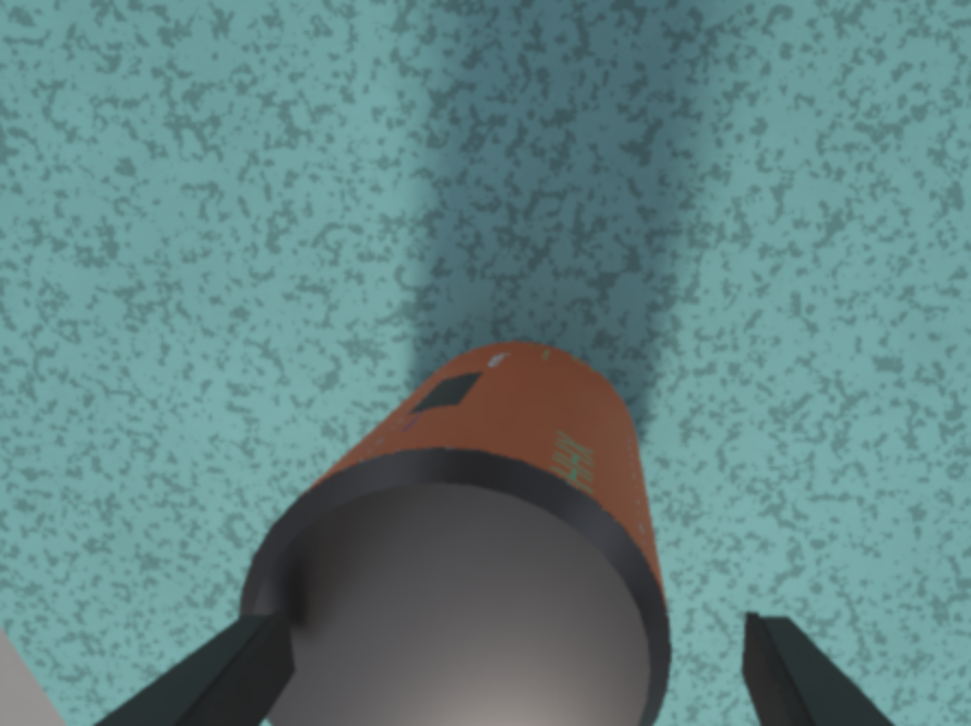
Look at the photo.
Getting the TCP in line with the can takes 0.007 m to the left and 0.006 m up.
The lateral move that lines the hand up with point column 310, row 83 is 0.065 m to the left.
The forward distance from the fingertips along the tool axis to point column 310, row 83 is 0.114 m.
